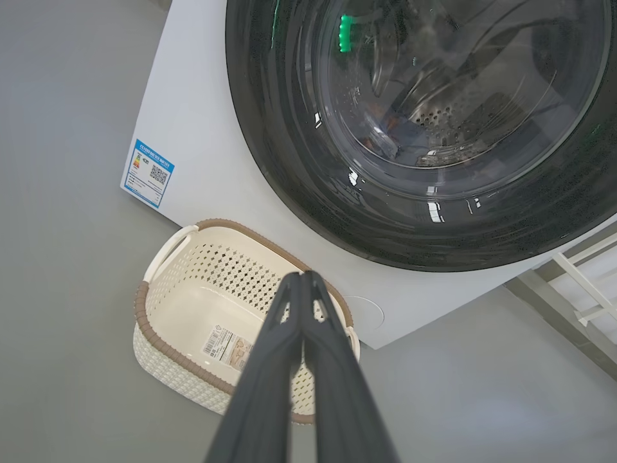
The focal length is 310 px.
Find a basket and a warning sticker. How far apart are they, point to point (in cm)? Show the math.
Basket: at (218, 267), depth ~ 51.9 cm
Warning sticker: at (150, 168), depth ~ 48.8 cm
Gap across the image ~ 18.9 cm
Depth gap = 51.9 - 48.8 = 3.1 cm
Distance = sqrt(gap across the image**2 + depth gap**2) = sqrt(18.9**2 + 3.1**2) = 19.2 cm
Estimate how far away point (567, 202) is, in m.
0.33
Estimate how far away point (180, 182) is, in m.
0.49
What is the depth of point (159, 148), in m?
0.46
